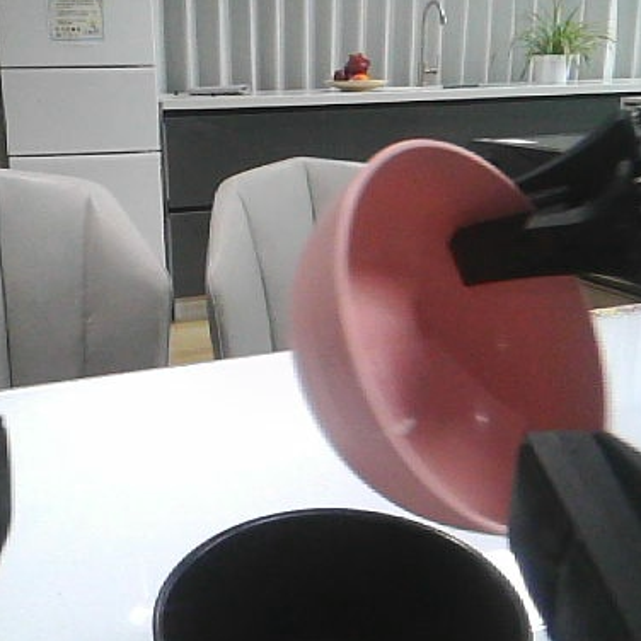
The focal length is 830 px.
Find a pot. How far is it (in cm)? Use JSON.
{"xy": [275, 611], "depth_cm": 46.1}
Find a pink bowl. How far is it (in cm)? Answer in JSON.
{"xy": [430, 372], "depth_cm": 31.8}
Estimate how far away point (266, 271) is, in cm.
140.1
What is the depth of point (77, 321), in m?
1.33
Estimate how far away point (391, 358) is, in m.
0.31
